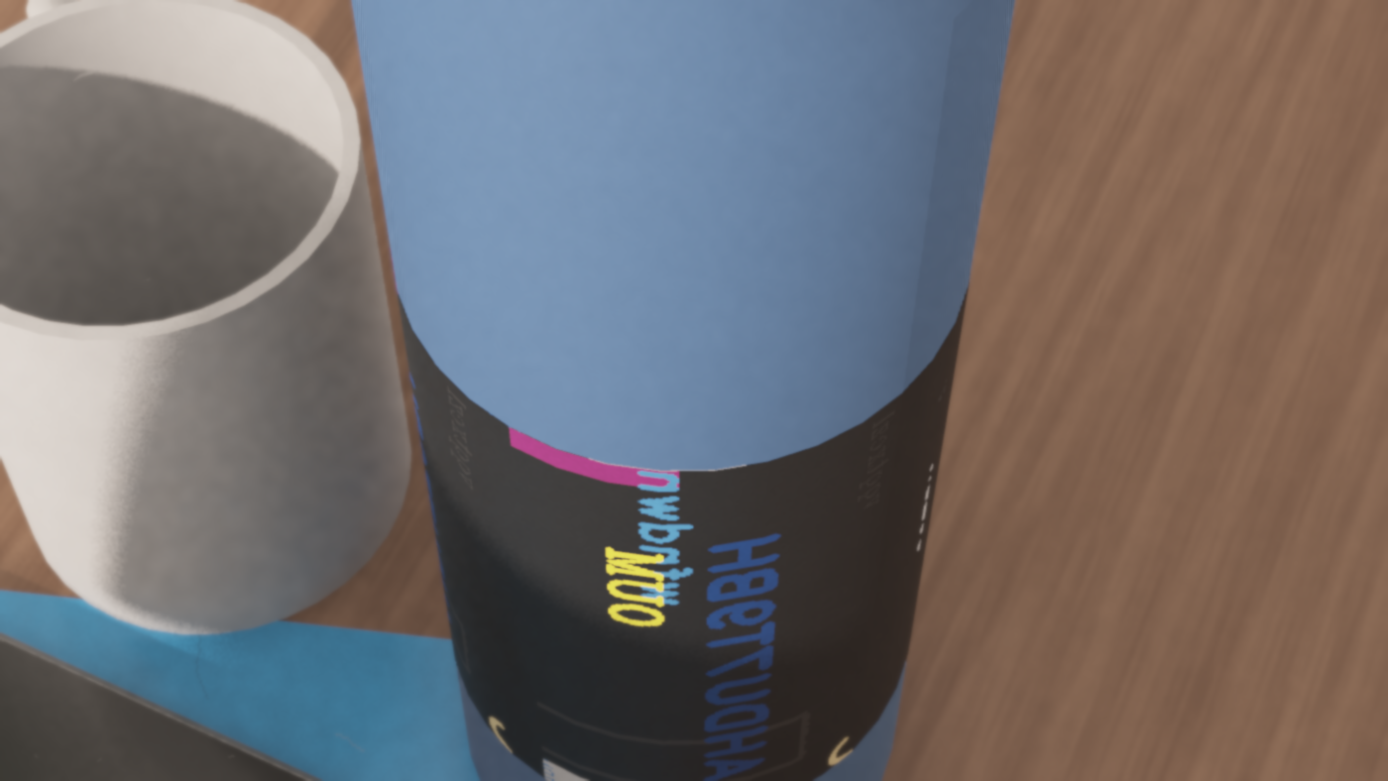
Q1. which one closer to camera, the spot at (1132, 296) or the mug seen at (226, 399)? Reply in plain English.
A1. I'd say the mug seen at (226, 399).

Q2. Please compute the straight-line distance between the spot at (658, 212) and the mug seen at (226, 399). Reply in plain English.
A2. Approximately 167 mm.

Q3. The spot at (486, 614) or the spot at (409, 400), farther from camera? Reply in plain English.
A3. That's the spot at (409, 400).

